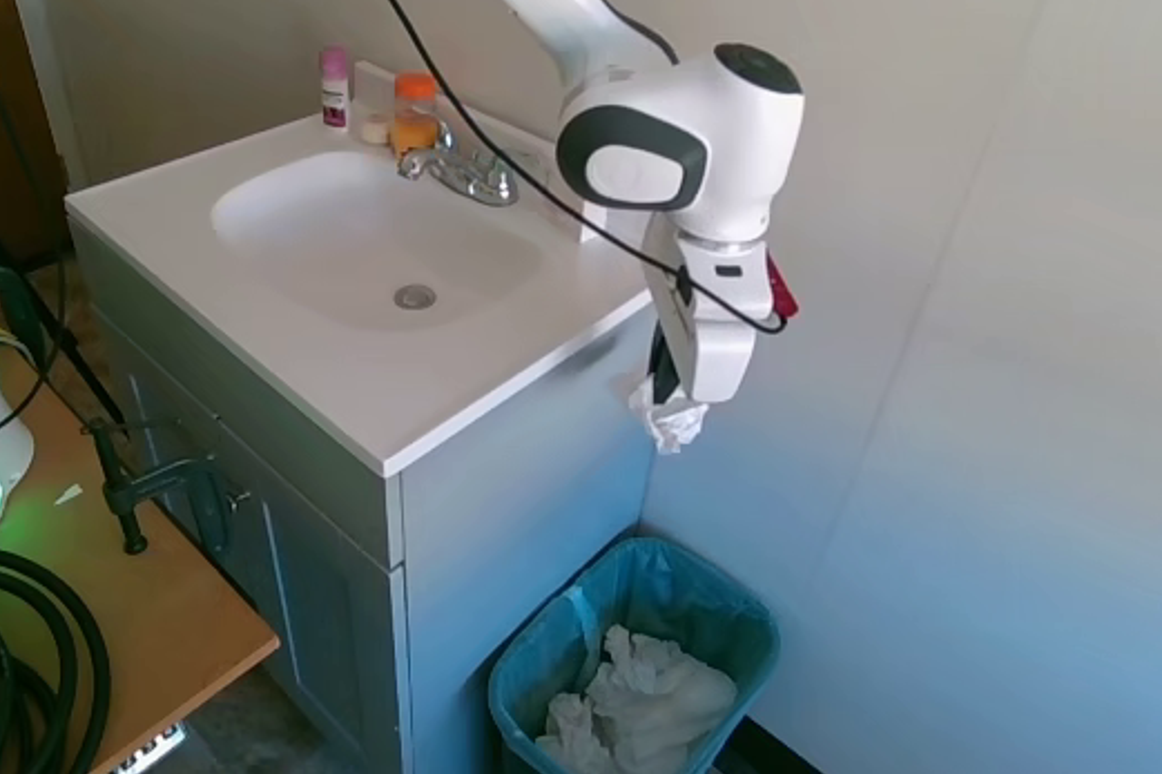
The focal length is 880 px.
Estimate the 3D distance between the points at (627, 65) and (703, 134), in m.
0.085
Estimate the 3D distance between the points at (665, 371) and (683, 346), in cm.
8.3
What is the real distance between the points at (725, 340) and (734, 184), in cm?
11.9
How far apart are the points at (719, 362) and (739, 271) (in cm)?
7.2
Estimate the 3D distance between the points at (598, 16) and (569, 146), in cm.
13.3
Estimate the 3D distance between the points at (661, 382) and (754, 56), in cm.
31.3
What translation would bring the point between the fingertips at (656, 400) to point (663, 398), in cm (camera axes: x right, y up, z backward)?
0.4, 0.4, 1.4
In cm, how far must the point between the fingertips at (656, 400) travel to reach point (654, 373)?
3.7
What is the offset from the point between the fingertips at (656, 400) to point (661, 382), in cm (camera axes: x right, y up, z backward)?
-0.2, 2.0, 3.4
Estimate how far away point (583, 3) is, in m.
0.683
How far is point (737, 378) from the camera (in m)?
0.686
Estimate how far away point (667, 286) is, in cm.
76.0
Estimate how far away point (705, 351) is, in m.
0.670
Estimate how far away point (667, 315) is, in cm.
75.7
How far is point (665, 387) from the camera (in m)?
0.812
